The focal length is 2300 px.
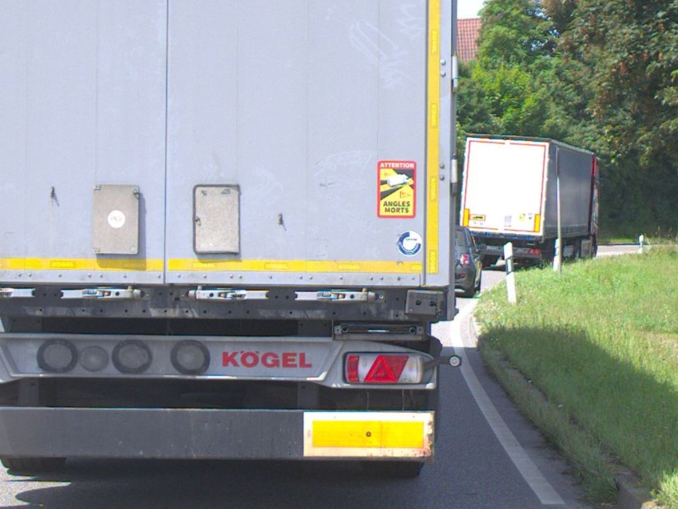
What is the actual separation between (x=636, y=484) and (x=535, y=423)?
16.4 feet

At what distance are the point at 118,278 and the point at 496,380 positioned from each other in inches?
452

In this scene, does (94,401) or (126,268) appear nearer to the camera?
(126,268)

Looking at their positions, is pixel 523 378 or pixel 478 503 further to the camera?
pixel 523 378

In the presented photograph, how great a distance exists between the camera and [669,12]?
42197mm

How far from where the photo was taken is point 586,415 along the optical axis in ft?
49.9

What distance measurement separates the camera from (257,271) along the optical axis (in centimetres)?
1003

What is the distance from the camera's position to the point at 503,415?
57.2 ft

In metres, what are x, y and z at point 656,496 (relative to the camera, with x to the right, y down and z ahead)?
(1.50, 1.13, 10.92)

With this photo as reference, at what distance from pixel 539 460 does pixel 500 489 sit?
160cm

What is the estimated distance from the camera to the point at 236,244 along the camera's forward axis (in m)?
10.3

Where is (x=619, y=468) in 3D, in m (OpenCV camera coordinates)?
(1.47, 1.11, 12.10)

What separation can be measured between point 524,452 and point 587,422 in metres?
0.47

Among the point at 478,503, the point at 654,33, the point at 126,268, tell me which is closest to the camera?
the point at 126,268

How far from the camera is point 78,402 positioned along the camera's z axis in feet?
35.4

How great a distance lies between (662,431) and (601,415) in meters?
1.07

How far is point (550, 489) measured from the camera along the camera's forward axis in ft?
41.7

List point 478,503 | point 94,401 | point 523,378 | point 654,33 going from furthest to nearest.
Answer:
point 654,33 → point 523,378 → point 478,503 → point 94,401

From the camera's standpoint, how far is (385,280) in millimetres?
10021

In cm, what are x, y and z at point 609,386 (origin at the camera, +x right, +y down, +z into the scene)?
(199, 97, 1700)

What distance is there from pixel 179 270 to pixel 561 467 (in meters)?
4.48

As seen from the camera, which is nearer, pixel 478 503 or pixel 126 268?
pixel 126 268

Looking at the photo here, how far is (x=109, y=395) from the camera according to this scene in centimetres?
1068
